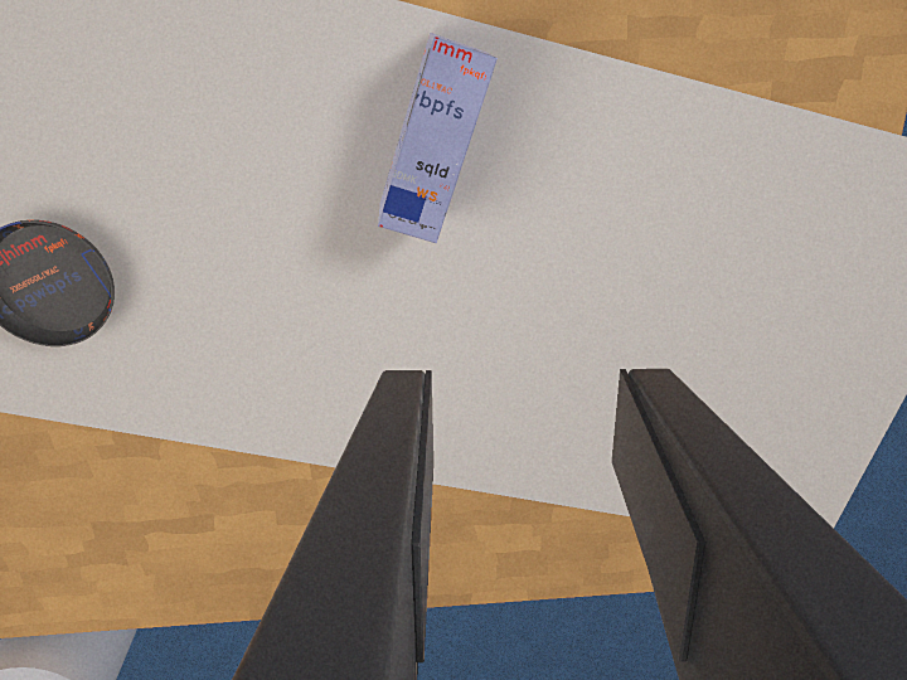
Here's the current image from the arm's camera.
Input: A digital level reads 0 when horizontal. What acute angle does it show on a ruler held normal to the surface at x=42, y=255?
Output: 90 degrees.
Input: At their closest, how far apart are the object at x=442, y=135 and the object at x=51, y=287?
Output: 15.3 cm.
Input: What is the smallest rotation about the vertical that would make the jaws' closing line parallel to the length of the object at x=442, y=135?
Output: 71 degrees.
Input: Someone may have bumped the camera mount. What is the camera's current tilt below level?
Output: 65 degrees.
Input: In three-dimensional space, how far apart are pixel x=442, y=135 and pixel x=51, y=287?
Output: 24.1 cm.
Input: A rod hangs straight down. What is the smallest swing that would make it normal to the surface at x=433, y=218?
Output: 0 degrees.
